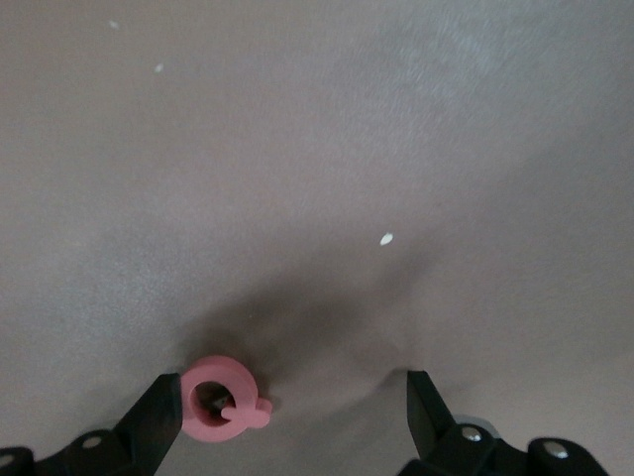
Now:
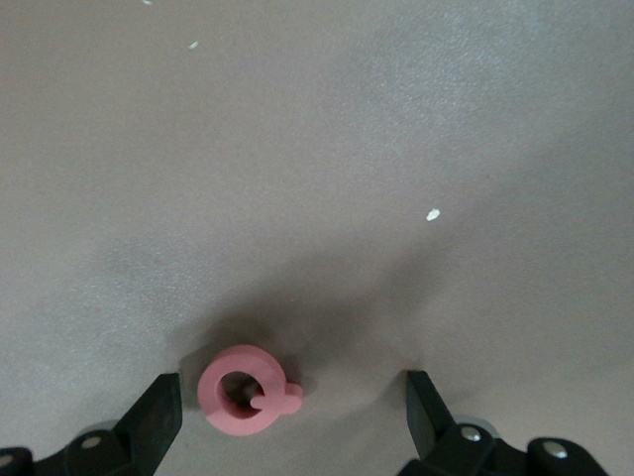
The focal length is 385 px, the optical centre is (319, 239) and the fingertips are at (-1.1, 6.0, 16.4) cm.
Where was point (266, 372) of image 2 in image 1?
[239, 385]
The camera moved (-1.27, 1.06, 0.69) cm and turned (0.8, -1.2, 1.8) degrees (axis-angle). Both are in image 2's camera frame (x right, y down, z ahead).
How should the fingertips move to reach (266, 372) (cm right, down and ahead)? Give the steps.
Match in image 1: (239, 385)
Lens distortion: small
Corrected for the turn = (239, 385) rotated by (-0.8, 1.2, -1.8) degrees = (252, 393)
Parallax in y = 393 − 372 = 21 px
Pixels from centre = 393 − 239 = 154 px
Depth = (focal length × move down − pixels from centre × move ahead) / parallax = (385 × 1.06 − 154 × 0.69) / 21 = (408.1 − 106.26) / 21 = 301.84 / 21 = 14.4 cm
Right of the camera = (x − centre x) × depth / focal length = (266 − 319) × 14.4 / 385 = -2.0 cm
Down from the camera = (y − centre y) × depth / focal length = (372 − 239) × 14.4 / 385 = 5.0 cm
Offset = (right, down, depth) − fingertips = (-2.0, 5.0, 14.4) − (-1.1, 6.0, 16.4) = (-0.9, -1.0, -2.0) cm
Between the fingers? maybe
